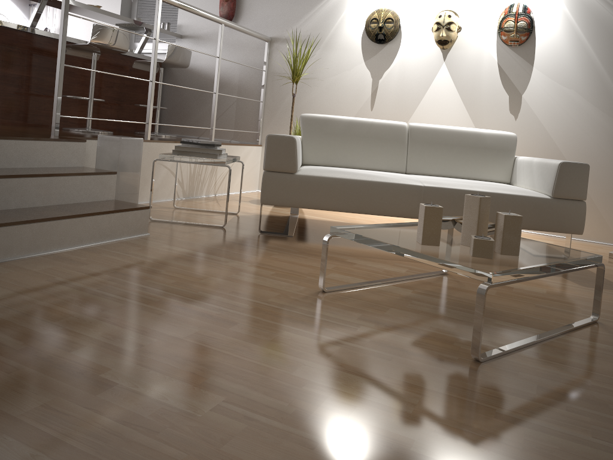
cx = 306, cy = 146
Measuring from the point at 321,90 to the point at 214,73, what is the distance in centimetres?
124

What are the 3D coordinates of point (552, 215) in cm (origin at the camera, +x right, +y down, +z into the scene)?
(133, 37, 283)

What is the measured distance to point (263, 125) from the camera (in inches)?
200

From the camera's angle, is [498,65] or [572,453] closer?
[572,453]

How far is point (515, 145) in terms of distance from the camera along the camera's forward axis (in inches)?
137

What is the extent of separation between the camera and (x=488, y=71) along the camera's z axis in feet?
13.7

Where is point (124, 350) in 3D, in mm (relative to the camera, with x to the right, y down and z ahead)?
(-466, 524, 1344)

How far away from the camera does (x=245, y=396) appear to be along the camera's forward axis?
1.17 metres

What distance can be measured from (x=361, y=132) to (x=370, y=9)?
5.24 ft

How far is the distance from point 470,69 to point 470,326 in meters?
2.86

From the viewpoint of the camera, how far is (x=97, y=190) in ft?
8.89

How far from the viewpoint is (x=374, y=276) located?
231 cm

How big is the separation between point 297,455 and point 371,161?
2.57 metres

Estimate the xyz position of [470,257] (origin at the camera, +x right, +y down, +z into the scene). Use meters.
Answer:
(0.52, 0.36, 1.67)

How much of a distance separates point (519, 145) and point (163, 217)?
2.70m

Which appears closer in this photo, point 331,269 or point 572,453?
point 572,453

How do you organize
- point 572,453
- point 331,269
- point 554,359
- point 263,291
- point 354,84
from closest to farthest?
point 572,453
point 554,359
point 263,291
point 331,269
point 354,84

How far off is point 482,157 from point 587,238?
1152mm

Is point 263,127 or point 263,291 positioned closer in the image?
point 263,291

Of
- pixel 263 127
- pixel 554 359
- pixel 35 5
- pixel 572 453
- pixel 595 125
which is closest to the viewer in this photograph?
pixel 572 453

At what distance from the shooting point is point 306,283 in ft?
6.91

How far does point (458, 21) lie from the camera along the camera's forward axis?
4.25 metres

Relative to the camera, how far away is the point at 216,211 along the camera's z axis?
11.9 feet
